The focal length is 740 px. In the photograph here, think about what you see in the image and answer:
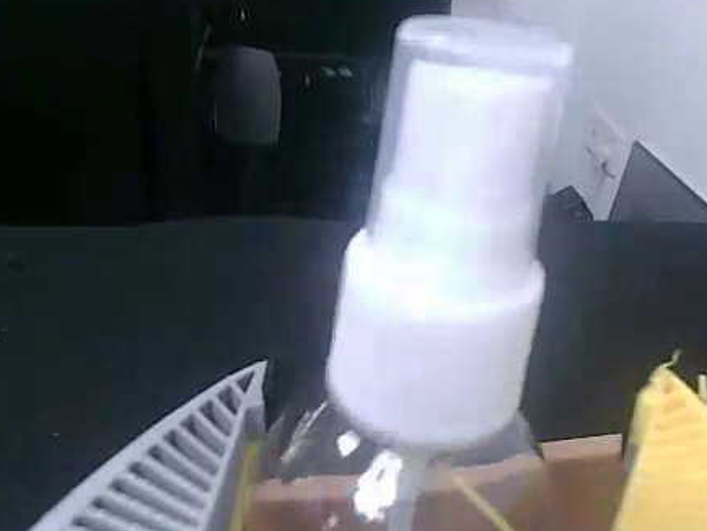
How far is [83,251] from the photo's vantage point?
311mm

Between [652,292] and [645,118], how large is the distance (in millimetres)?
1088

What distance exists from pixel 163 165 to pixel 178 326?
1.258ft

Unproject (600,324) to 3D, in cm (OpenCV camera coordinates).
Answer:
(9.9, 2.4, 30.0)

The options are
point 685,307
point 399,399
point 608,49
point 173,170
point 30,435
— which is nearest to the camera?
point 399,399

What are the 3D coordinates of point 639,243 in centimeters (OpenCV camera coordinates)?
(13.6, -1.1, 35.1)

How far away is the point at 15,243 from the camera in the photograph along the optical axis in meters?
0.312

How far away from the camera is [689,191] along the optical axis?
1.203 meters

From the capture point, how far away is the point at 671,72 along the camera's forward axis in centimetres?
121.6

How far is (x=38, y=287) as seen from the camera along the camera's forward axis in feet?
0.949

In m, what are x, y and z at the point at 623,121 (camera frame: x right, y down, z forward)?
(0.503, -0.269, 1.374)

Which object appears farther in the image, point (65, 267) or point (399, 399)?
point (65, 267)

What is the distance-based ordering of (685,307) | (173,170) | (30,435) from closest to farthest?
1. (30,435)
2. (685,307)
3. (173,170)

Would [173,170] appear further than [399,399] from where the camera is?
Yes

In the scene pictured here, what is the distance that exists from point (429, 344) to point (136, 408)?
159 millimetres

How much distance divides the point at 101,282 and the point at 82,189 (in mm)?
349

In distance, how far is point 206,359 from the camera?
0.262 metres

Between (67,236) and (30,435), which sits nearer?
(30,435)

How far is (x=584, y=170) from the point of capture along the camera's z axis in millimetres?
1543

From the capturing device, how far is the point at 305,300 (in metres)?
0.297

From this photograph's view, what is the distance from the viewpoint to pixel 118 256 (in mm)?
310

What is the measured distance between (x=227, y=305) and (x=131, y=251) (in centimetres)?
5.6

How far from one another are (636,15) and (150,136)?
40.11 inches
